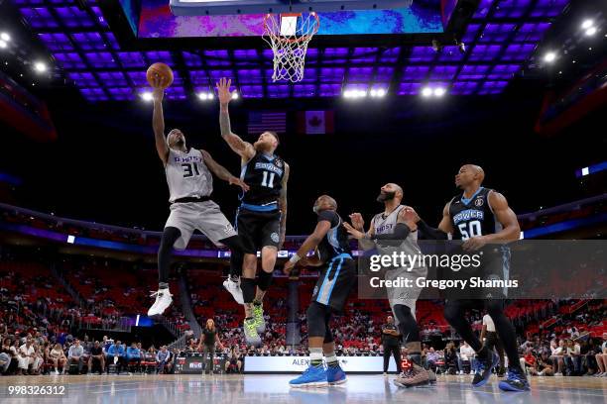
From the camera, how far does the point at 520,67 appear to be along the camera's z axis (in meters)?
21.5

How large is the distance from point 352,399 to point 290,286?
30156mm

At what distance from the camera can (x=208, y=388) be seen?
487 centimetres

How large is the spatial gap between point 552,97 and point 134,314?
2410 cm

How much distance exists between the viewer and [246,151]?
5.48 m

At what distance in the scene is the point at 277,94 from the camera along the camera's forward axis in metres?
24.1

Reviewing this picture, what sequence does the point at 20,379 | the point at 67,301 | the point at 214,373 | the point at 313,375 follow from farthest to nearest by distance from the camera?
the point at 67,301, the point at 214,373, the point at 20,379, the point at 313,375

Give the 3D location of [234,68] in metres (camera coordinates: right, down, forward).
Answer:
(-2.91, -5.63, 21.23)

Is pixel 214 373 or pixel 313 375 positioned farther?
pixel 214 373

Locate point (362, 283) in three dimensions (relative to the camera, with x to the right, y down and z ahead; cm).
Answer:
(383, 531, 3266)

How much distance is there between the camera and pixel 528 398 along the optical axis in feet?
12.1

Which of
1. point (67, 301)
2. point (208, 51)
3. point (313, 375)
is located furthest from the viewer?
point (67, 301)

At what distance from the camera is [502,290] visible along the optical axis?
477cm

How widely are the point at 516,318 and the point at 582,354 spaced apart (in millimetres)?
9784

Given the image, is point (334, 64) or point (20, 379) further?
point (334, 64)

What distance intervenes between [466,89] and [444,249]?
17.5 m

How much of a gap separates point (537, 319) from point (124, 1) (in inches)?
824

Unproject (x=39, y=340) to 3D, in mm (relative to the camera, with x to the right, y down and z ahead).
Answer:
(-8234, 4310, 15672)

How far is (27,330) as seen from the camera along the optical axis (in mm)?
19312

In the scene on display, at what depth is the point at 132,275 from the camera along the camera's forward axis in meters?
33.4

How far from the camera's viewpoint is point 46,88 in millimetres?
23234

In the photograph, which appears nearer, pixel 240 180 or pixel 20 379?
pixel 240 180

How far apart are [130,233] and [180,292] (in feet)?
16.2
